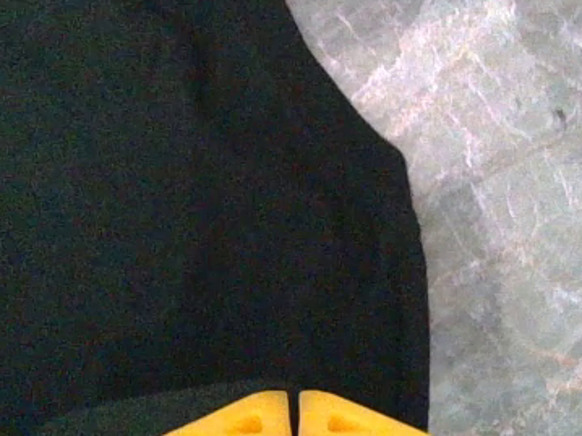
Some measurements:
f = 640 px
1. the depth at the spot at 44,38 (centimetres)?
I'd estimate 31.4 cm.
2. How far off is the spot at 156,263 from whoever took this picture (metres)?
The camera is 0.301 m from the spot at 156,263.
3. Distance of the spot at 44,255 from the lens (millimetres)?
I'd say 317 mm.
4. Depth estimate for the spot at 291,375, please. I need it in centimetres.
28.0 cm or so.
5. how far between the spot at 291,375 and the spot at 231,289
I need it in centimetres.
Best guess: 4.6 cm.
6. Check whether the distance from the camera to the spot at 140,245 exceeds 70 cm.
no
